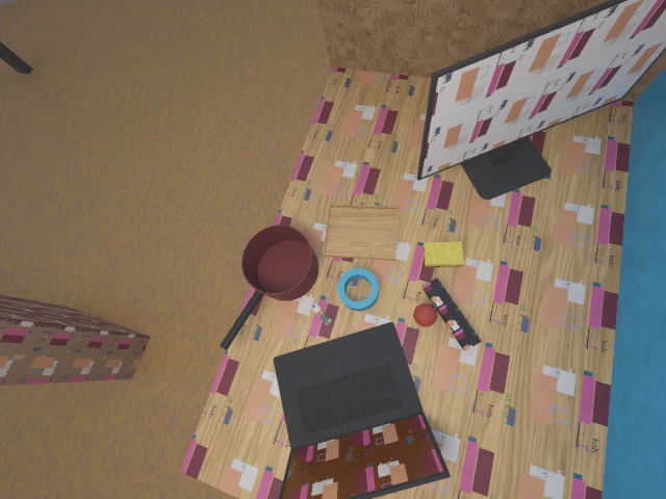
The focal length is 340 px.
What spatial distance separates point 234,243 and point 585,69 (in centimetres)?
158.0

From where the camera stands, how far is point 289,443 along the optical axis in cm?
88.4

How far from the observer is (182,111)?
7.236 ft

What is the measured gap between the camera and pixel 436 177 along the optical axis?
3.506ft

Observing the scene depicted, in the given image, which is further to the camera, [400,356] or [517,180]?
[517,180]

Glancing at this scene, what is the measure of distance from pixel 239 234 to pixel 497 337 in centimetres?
137.5

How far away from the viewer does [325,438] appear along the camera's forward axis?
2.864 feet

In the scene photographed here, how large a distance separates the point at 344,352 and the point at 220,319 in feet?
3.25

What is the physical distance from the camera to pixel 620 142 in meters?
1.01

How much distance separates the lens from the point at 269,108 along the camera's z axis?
2103mm

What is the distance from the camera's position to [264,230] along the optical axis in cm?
97.9

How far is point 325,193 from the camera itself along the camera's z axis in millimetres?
1111

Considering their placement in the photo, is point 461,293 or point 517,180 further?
point 517,180

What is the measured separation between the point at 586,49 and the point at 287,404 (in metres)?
1.04

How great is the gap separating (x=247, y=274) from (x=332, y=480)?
536 millimetres

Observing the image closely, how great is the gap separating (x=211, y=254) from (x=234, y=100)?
1.02 metres

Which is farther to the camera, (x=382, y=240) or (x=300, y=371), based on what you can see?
(x=382, y=240)

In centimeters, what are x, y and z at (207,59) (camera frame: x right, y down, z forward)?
(-84.8, -128.5, 232.1)

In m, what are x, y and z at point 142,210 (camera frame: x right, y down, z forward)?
(-1.117, -0.228, 2.007)

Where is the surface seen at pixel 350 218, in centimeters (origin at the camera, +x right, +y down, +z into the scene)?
(5.3, -9.5, 106.6)

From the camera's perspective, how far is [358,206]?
1061mm
